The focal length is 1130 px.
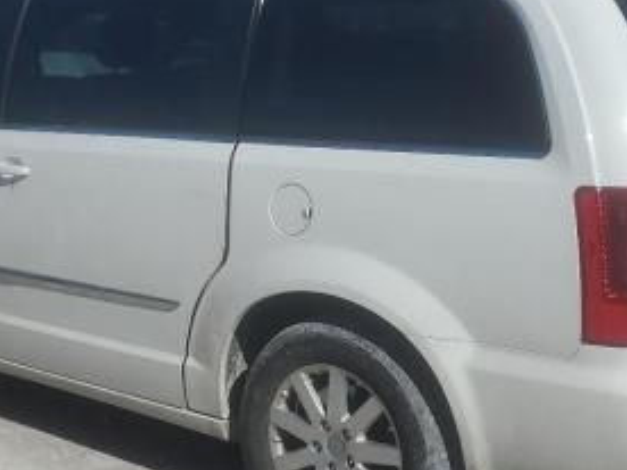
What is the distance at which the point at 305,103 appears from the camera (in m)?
3.32

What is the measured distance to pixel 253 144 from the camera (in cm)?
338

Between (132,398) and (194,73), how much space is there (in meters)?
1.11

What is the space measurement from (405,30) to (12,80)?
165cm

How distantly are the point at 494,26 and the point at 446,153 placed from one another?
362 millimetres

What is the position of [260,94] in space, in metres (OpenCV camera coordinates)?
(-0.16, -0.43, 3.42)

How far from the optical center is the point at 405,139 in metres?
3.08

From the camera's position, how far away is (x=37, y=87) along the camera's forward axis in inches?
159

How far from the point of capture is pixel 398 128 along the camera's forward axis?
10.2ft

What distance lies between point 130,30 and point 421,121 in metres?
1.23

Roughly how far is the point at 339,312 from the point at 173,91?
0.95 m

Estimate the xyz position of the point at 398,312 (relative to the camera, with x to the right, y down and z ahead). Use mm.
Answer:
(227, 205, 3015)

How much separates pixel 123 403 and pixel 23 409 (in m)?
1.01

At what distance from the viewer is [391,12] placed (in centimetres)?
320

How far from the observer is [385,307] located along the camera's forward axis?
120 inches

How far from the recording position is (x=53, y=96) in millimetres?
3981

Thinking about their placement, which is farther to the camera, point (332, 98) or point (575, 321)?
point (332, 98)

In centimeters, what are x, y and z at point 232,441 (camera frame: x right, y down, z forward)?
(-28, 71, 395)

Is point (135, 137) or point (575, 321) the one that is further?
point (135, 137)

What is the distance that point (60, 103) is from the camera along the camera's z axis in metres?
3.95
